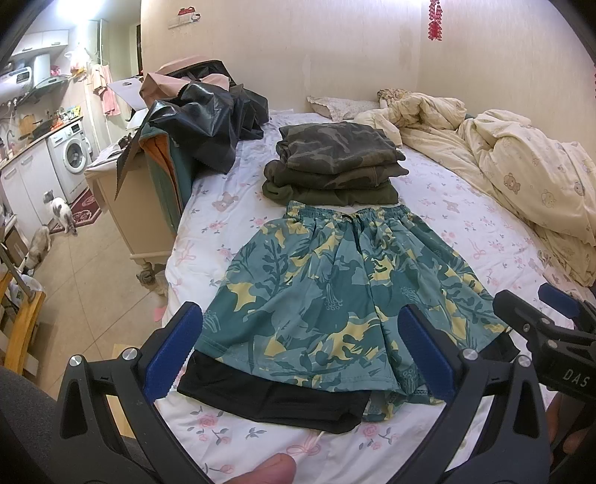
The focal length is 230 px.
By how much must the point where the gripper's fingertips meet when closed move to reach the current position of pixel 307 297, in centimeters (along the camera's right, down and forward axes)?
(1.2, 4.6, 18.6)

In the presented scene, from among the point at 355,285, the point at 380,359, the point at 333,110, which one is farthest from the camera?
the point at 333,110

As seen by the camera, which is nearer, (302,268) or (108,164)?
(302,268)

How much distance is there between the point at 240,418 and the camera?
19.2 cm

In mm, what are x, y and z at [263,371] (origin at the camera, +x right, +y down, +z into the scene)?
(-41, 154, 236)

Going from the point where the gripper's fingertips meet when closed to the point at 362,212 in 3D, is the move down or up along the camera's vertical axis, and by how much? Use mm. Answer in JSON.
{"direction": "up", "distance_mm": 97}

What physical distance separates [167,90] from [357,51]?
137.2cm

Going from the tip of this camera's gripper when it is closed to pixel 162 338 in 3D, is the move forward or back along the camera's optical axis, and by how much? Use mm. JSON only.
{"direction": "back", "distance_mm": 59}

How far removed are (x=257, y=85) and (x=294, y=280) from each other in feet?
4.922

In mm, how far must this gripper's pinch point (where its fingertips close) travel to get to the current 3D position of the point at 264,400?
169

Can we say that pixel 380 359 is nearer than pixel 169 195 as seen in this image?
Yes

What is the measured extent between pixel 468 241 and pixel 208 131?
0.655m

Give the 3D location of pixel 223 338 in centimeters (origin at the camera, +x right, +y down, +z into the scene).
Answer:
(-9.2, 11.9, 25.0)

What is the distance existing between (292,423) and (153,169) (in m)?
0.523

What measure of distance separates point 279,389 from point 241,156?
2.317 ft

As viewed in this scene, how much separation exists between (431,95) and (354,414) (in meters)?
2.003

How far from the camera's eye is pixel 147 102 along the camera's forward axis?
70.3cm

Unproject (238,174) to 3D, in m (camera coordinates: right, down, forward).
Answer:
(-0.170, -0.186, 0.613)

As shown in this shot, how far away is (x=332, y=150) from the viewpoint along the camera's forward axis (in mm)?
499

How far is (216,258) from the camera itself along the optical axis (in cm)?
37.9

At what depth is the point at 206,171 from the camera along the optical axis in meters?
0.566

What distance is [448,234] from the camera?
45.4 centimetres

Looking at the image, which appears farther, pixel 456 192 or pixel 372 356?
pixel 456 192

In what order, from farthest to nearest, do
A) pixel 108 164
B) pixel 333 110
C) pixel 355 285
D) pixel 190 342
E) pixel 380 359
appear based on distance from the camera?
pixel 333 110 → pixel 108 164 → pixel 355 285 → pixel 380 359 → pixel 190 342

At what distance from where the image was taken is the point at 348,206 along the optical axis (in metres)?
0.527

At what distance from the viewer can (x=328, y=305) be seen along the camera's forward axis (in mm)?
317

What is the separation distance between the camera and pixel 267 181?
552 millimetres
